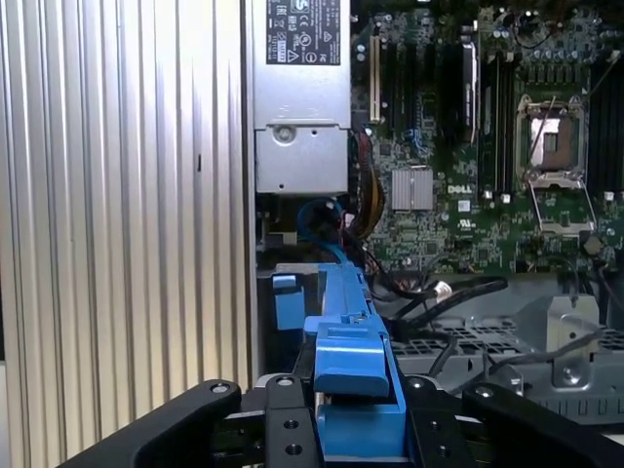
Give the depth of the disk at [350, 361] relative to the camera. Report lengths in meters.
approx. 0.11 m

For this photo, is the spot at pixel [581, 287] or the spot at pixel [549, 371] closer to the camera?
the spot at pixel [549, 371]

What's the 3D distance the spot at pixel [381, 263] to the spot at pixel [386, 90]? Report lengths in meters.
approx. 0.18 m

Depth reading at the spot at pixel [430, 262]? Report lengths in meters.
approx. 0.42 m

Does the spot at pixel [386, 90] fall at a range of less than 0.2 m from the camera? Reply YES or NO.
NO

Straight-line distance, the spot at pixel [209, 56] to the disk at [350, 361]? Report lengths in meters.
approx. 0.41 m

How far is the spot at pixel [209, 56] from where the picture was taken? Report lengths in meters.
approx. 0.42 m

